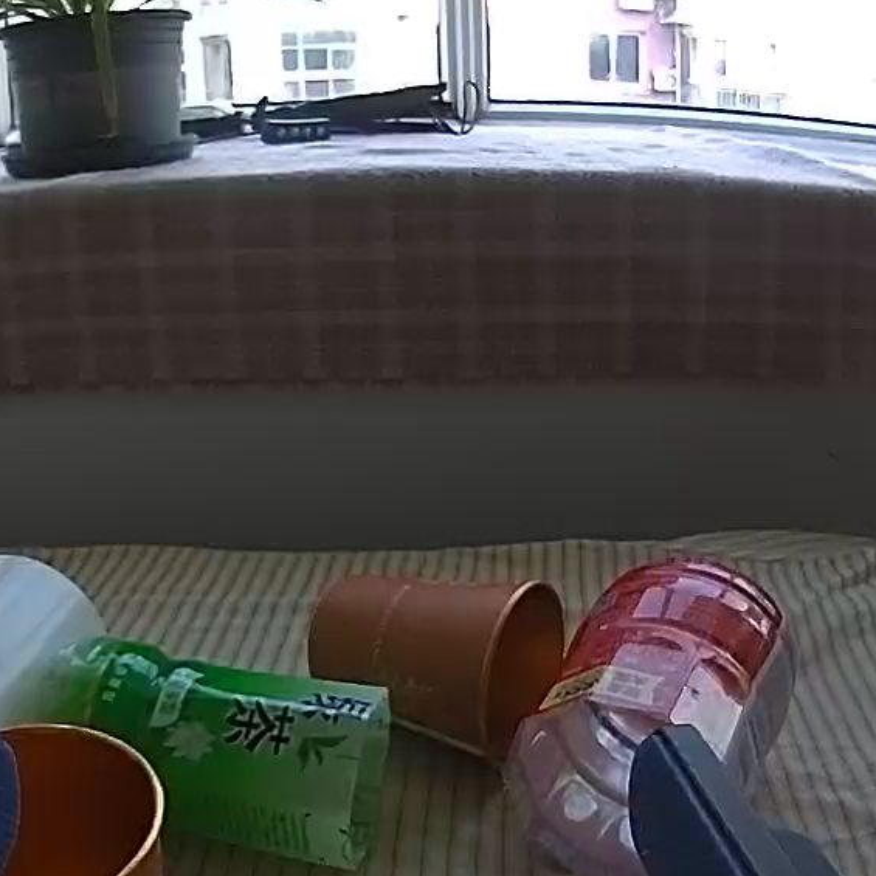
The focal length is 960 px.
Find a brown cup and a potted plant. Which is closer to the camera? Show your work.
Brown cup: pixel (442, 653), depth ≈ 32.7 cm
Potted plant: pixel (96, 72), depth ≈ 60.3 cm
Compare the depths: 32.7 < 60.3
Answer: brown cup
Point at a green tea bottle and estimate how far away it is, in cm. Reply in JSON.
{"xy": [242, 748], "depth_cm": 28.4}
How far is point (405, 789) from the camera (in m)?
0.334
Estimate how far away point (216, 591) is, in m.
0.470
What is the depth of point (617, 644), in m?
0.285
